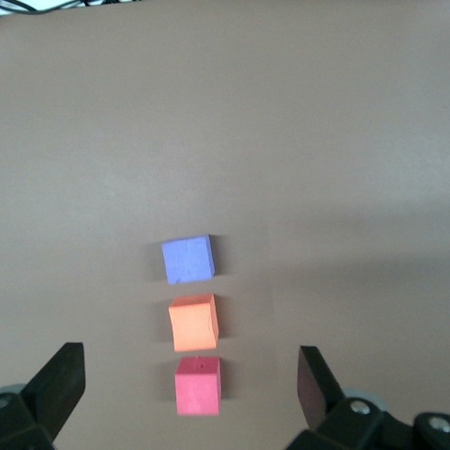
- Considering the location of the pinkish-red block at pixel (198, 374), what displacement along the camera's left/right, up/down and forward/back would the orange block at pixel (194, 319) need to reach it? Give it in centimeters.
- 0.5 cm to the right, 8.1 cm down, 0.8 cm forward
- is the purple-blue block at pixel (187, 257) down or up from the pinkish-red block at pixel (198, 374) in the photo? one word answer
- Up
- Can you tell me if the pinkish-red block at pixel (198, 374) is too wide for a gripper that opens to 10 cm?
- Nope
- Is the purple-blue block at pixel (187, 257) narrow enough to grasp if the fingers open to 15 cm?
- Yep
